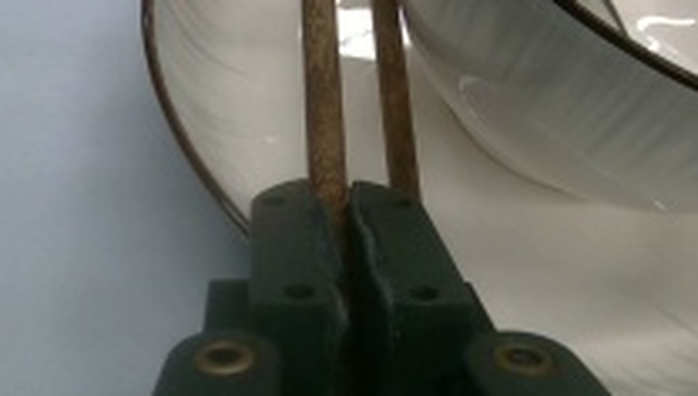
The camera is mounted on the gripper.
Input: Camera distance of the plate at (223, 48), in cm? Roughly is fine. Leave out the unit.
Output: 18
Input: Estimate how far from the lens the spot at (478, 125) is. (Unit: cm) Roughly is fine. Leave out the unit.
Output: 16
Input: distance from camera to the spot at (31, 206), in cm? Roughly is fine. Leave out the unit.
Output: 15
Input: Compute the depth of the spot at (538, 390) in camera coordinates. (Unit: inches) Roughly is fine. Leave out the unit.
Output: 3
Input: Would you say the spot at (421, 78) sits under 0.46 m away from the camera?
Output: Yes
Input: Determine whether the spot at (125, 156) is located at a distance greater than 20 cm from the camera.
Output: No
